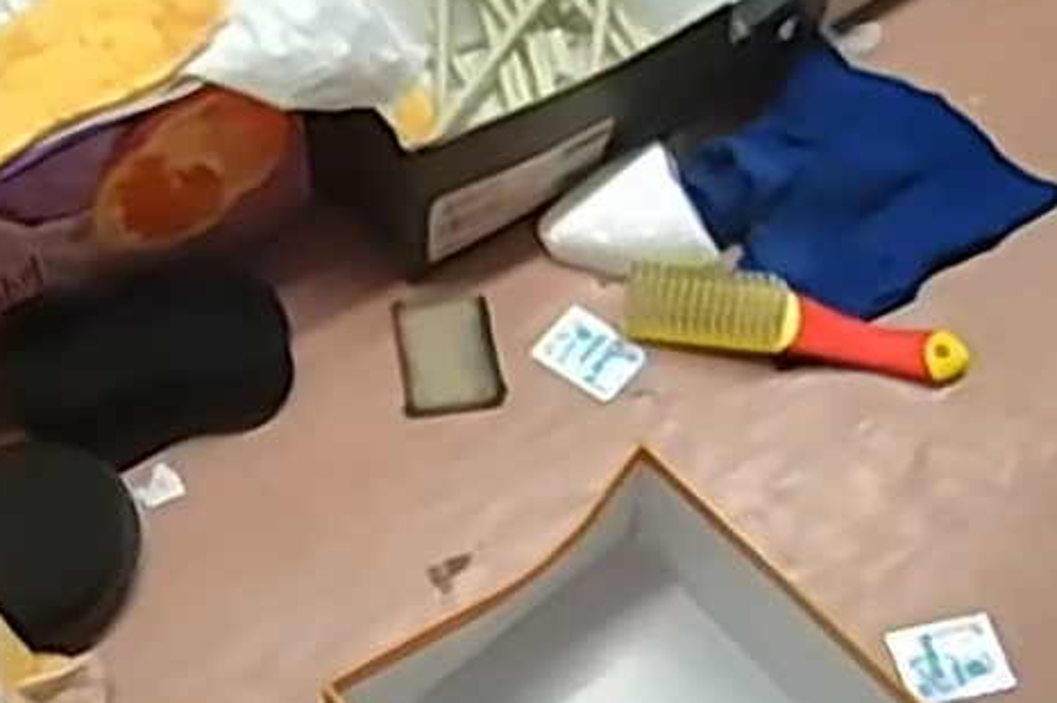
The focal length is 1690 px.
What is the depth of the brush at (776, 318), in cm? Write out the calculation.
Edges: (622, 300), (969, 349)
Actual size across the view ≈ 16.4 cm
Size in the image = √((969 − 622)² + (349 − 300)²) = 350 px
Distance from the camera = focal length × actual size ÷ size in the image = 1690 × 16.4 ÷ 350 = 79.2 cm
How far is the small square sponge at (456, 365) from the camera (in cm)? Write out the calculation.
Edges: (442, 299), (457, 415)
Actual size across the view ≈ 5.5 cm
Size in the image = √((457 − 442)² + (415 − 299)²) = 117 px
Distance from the camera = focal length × actual size ÷ size in the image = 1690 × 5.5 ÷ 117 = 79.4 cm
